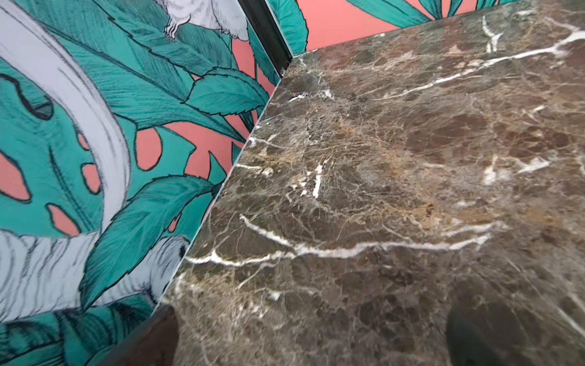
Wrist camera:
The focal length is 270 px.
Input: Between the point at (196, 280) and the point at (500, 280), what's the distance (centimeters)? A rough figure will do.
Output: 25
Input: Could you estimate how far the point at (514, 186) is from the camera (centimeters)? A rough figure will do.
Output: 19
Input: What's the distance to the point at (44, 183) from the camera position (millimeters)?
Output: 261
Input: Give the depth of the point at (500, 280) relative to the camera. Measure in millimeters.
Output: 164
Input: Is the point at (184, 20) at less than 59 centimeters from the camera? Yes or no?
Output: yes
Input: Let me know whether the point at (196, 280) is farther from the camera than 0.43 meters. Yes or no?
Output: no
